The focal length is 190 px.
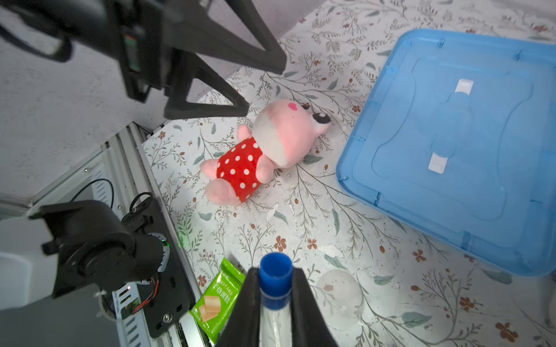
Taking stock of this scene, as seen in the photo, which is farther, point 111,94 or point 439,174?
point 111,94

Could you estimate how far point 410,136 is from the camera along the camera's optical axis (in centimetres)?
29.7

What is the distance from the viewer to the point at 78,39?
0.12m

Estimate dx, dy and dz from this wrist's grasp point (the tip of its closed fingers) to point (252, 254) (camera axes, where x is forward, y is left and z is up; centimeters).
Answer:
(19.5, 3.5, -6.9)

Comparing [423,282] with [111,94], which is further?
[111,94]

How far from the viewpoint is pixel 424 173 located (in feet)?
0.90

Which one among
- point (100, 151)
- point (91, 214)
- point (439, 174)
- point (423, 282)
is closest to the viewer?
point (91, 214)

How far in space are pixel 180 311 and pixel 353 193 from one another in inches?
11.49

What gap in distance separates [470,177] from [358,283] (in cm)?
19.9

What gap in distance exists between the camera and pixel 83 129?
417 millimetres

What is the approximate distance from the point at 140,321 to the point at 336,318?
0.921 feet

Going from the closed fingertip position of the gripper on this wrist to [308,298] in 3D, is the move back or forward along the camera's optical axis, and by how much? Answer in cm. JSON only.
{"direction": "back", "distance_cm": 2.2}

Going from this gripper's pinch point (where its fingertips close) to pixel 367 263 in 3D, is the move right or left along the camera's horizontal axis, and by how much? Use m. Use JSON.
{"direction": "right", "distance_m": 0.120}

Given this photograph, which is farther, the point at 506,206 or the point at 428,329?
the point at 506,206

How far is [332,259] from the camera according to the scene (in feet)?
0.86

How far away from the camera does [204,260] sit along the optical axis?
301 mm

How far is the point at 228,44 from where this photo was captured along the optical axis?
0.366 feet

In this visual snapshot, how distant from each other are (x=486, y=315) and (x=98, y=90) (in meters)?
0.68

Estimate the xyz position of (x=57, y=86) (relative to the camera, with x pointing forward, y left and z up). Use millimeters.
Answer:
(350, 396, 140)

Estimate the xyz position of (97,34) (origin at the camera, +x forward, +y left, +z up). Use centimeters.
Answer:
(11.3, 10.5, 7.3)

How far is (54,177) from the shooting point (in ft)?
1.46

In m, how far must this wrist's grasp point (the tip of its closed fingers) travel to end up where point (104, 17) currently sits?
0.16

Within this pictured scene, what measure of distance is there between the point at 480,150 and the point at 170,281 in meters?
0.48

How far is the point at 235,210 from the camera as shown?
0.32 metres

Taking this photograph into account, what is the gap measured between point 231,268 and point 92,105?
0.42 m

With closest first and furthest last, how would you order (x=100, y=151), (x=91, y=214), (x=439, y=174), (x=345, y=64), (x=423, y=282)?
(x=91, y=214) → (x=423, y=282) → (x=439, y=174) → (x=345, y=64) → (x=100, y=151)

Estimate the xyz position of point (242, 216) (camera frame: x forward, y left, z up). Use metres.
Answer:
(0.315, 0.055, -0.072)
